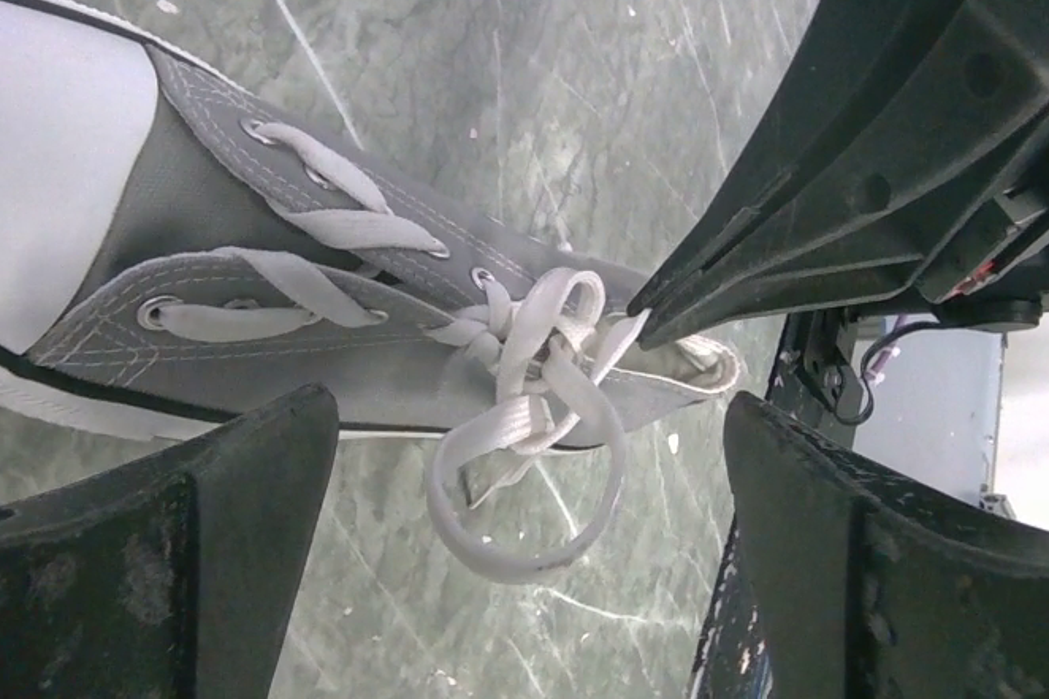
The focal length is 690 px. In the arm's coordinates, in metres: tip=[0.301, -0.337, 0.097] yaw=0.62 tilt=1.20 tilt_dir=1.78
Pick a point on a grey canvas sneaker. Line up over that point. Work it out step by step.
Grey canvas sneaker: at (164, 262)
Spot straight below the gripper: (387, 405)
Error right in the image ≈ -0.063 m
Error up in the image ≈ 0.028 m
Image right, in the arm's axes = (cos(yaw), sin(yaw)) = (cos(0.62), sin(0.62)) = (0.814, 0.581)
Image up, in the arm's axes = (-sin(yaw), cos(yaw)) = (-0.581, 0.814)
Move = error right · image right + error up · image up = -0.063 · (0.814, 0.581) + 0.028 · (-0.581, 0.814) = (-0.068, -0.014) m
New position = tip + move = (0.301, -0.337) + (-0.068, -0.014) = (0.233, -0.351) m
Distance to move = √((-0.068)² + (-0.014)²) = 0.069 m
Already lined up (within 0.02 m)? 0.069 ≥ 0.02, so no
